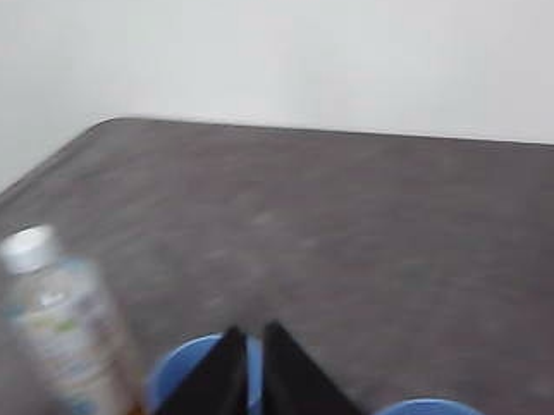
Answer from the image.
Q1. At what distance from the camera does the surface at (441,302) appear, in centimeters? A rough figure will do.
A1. 69 centimeters

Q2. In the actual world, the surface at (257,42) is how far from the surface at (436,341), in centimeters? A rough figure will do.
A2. 46 centimeters

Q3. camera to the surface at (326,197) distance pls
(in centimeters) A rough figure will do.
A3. 86 centimeters

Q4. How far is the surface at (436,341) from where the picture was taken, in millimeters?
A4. 649 millimeters

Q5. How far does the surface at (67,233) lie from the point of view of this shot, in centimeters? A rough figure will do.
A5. 92 centimeters

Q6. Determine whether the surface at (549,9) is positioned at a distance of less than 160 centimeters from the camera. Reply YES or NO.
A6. YES

